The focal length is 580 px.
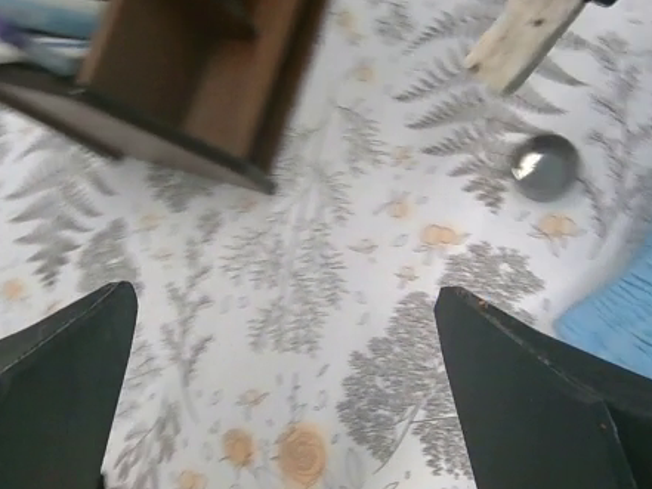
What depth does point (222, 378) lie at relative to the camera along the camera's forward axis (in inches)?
13.62

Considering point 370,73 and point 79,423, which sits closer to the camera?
point 79,423

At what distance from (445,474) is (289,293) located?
0.128 metres

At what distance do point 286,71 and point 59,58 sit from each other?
14.6 centimetres

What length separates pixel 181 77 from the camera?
12.51 inches

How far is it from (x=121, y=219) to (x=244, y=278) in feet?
0.340

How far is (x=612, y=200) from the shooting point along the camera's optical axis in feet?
0.982

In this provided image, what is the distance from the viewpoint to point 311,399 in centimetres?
32.8

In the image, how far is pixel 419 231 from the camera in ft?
1.069

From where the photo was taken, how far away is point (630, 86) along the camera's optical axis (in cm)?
30.6

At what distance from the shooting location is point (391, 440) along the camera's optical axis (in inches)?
12.26

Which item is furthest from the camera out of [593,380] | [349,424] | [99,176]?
[99,176]

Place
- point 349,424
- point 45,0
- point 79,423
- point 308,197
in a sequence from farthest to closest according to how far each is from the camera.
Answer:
point 308,197 > point 349,424 > point 45,0 > point 79,423

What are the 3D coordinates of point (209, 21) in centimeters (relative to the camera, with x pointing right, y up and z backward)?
(-6.5, 12.4, -31.5)

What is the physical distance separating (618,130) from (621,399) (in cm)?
26.3

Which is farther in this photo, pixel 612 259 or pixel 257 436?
pixel 257 436

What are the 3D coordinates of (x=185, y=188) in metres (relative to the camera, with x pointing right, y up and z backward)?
(-0.093, 0.037, -0.377)

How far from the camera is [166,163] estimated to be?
1.197 ft

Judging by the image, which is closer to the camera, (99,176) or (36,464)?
(36,464)

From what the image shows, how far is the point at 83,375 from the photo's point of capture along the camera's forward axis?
0.112m

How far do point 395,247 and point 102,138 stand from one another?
7.56 inches

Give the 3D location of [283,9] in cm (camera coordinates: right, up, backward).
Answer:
(-2.5, 13.4, -32.6)
